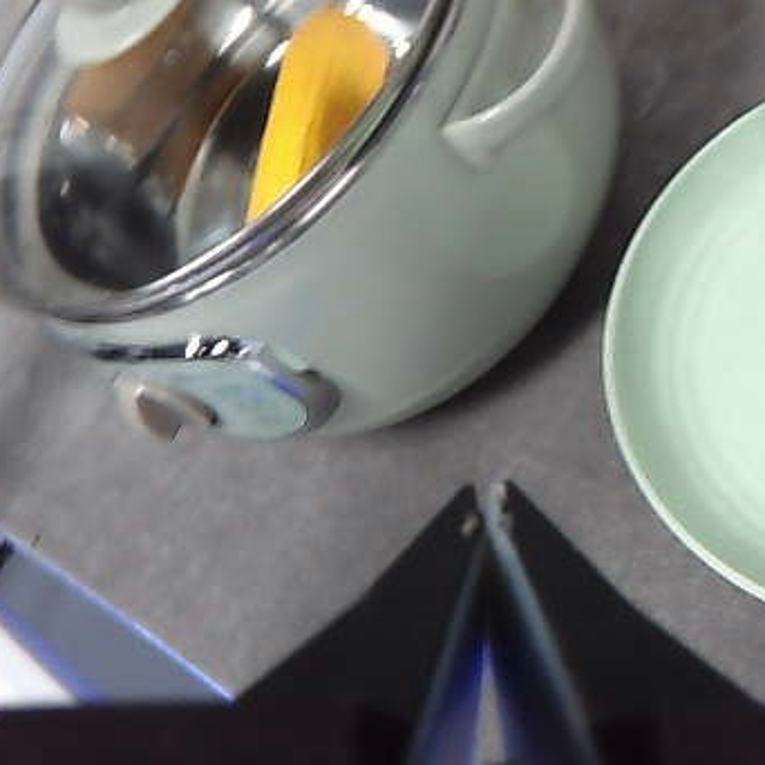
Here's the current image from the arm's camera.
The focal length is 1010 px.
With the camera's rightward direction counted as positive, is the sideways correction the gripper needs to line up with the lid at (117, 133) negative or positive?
negative
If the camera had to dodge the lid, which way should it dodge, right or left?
right
